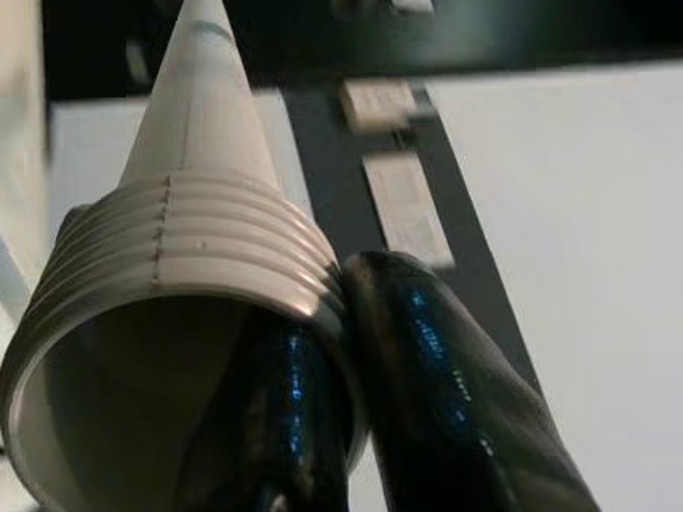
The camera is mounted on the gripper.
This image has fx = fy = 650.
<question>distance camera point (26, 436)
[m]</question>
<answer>The camera is 0.08 m from point (26, 436).</answer>
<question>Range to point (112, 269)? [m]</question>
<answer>Estimated at 0.07 m.</answer>
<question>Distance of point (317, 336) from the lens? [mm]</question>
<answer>75 mm from the camera.</answer>
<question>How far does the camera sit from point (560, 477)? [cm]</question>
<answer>6 cm.</answer>
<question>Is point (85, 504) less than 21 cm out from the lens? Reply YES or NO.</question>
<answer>YES</answer>
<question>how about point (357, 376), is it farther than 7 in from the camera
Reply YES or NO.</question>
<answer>NO</answer>
